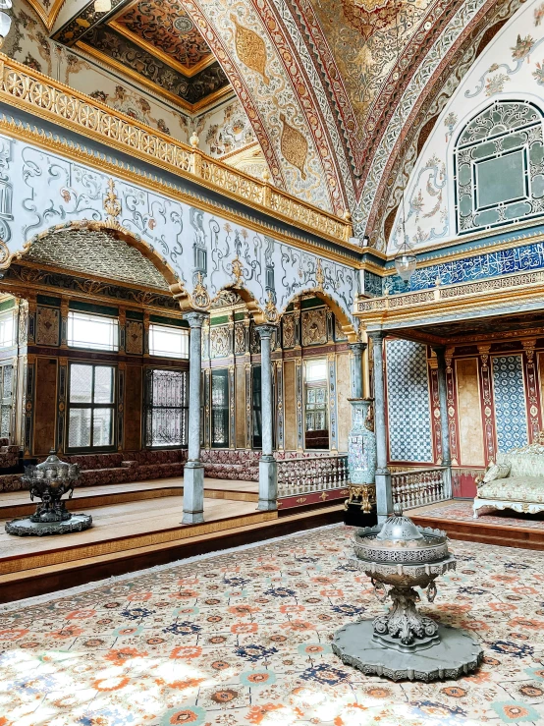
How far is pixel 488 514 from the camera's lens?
817 cm

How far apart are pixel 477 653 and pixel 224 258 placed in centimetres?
563

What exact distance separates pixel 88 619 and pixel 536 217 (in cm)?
842

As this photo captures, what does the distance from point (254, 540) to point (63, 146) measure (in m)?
5.32

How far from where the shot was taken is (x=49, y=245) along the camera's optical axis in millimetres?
8867

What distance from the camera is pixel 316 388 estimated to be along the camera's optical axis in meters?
11.1

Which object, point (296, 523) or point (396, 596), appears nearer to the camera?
point (396, 596)

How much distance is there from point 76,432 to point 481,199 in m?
8.76

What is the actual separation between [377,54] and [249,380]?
681cm

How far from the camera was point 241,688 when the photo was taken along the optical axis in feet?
10.3

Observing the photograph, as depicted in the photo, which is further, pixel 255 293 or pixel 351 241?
pixel 351 241

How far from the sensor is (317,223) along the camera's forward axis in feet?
31.0

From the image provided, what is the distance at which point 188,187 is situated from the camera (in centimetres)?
711

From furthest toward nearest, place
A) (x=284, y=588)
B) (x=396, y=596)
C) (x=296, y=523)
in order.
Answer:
(x=296, y=523) > (x=284, y=588) > (x=396, y=596)

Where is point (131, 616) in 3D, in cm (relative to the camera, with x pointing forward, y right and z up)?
(440, -114, -205)

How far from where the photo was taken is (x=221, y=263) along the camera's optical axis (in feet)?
24.6

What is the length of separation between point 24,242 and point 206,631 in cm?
398

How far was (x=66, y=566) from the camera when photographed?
534cm

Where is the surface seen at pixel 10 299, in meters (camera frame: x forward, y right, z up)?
(10.95, -5.26, 1.28)

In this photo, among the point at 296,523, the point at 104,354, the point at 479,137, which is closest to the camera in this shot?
the point at 296,523

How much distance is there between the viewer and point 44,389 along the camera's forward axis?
10.4 meters

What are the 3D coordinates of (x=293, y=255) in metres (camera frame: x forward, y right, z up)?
(8.78, 0.34, 1.73)

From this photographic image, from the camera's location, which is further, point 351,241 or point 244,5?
point 351,241
